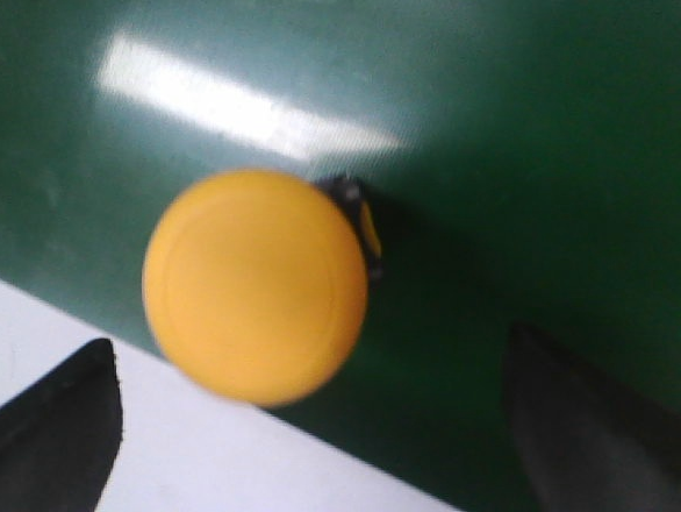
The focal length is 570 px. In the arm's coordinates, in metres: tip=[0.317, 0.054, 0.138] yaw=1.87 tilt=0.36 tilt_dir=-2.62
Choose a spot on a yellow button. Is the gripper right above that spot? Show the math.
Yellow button: pixel (256, 288)
Where the gripper would land: (320, 376)
Gap right in the image ≈ -0.009 m
Gap up in the image ≈ 0.021 m
Image right, in the arm's axes = (cos(yaw), sin(yaw)) = (cos(1.87), sin(1.87)) = (-0.295, 0.956)
Image up, in the arm's axes = (-sin(yaw), cos(yaw)) = (-0.956, -0.295)
Move = gap right × image right + gap up × image up = -0.009 × (-0.295, 0.956) + 0.021 × (-0.956, -0.295) = (-0.017, -0.015) m
Target = tip + move = (0.317, 0.054) + (-0.017, -0.015) = (0.300, 0.039) m
Length of the move = √((-0.017)² + (-0.015)²) = 0.023 m
Lined up (within 0.02 m)? 0.023 ≥ 0.02, so no
